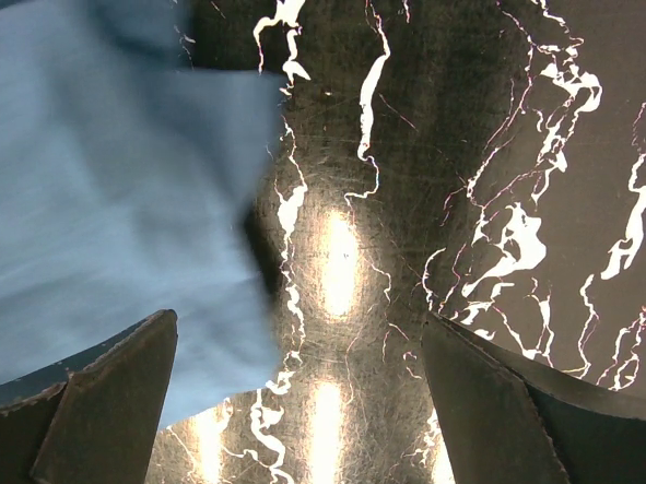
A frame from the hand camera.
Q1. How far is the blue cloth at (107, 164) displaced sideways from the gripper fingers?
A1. 103 mm to the left

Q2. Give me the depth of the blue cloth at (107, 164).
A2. 232 mm

